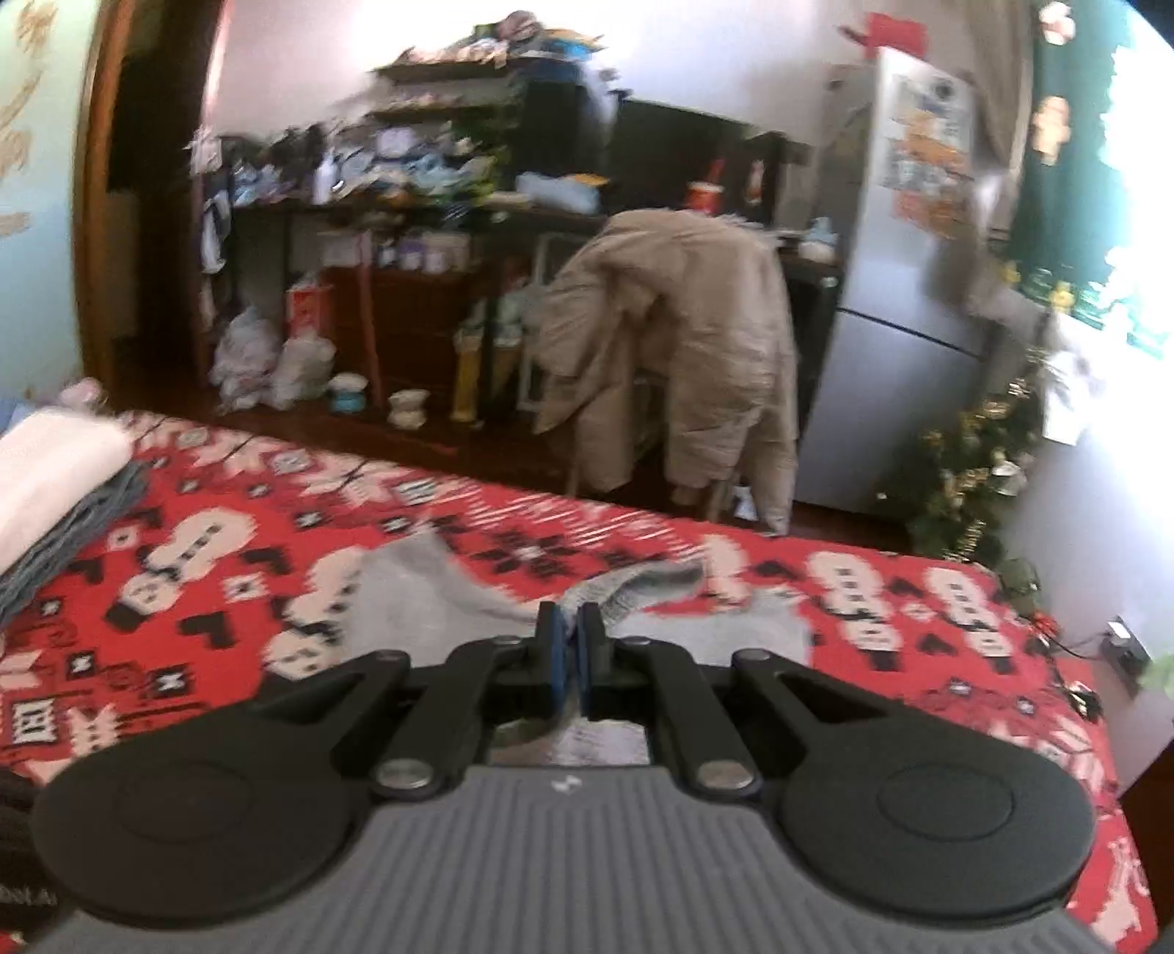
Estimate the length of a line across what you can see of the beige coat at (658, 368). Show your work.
Actual size ≈ 53.6 cm
Edge pixels: (536, 364), (796, 374)
Apparent size = √((796 - 536)² + (374 - 364)²) = 260 px
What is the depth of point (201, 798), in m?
0.043
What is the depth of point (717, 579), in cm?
39.1
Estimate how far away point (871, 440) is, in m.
1.421
